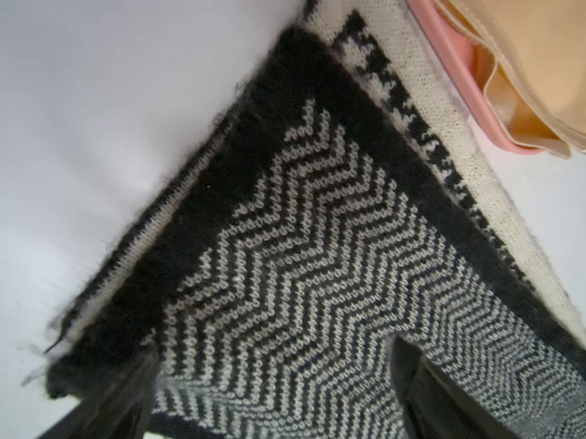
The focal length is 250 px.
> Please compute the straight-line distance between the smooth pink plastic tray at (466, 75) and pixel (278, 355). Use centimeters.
16.9 cm
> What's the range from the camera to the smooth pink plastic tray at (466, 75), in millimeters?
127 mm
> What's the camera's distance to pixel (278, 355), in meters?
0.141 m
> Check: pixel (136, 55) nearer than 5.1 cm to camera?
no
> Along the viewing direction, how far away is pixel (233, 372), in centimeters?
13.4 cm
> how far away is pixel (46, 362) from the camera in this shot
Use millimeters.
110 mm
